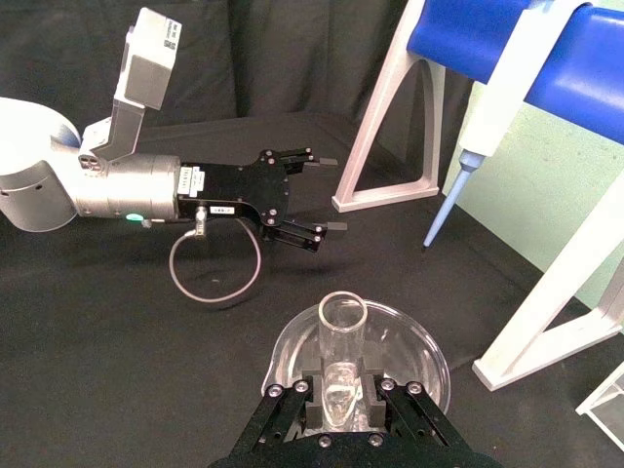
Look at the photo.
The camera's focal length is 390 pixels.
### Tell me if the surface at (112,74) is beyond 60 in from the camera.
No.

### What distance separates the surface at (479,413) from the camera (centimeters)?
32.0 cm.

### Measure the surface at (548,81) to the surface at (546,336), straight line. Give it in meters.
0.233 m.

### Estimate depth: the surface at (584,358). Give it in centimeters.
36.5 cm.

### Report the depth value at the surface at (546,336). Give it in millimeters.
366 mm.

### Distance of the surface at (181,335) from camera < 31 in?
Yes.

